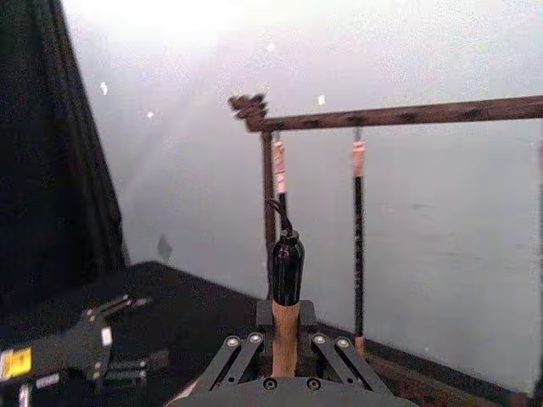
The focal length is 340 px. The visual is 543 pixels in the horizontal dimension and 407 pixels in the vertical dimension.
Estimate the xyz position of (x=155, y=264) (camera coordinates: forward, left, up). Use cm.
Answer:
(85.2, 29.1, -15.4)

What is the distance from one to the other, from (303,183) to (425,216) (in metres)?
0.182

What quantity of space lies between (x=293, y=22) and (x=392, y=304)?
420 mm

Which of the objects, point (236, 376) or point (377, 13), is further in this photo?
point (377, 13)

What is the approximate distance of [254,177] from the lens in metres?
0.577

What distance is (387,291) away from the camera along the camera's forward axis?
1.560ft

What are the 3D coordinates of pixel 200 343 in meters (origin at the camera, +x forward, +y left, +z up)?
(0.535, 0.111, -0.226)

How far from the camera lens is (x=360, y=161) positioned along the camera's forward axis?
0.272 metres

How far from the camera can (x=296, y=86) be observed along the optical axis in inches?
18.88

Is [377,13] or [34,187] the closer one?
[377,13]

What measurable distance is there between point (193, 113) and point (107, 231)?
48.3 centimetres

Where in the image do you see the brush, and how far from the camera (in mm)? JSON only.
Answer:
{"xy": [286, 335], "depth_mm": 145}

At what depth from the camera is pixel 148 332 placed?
22.81 inches

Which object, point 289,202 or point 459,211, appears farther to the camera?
point 289,202

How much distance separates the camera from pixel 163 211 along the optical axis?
0.792 meters

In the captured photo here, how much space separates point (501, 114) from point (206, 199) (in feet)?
1.781

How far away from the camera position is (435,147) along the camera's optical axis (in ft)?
1.268

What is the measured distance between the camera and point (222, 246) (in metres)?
0.684
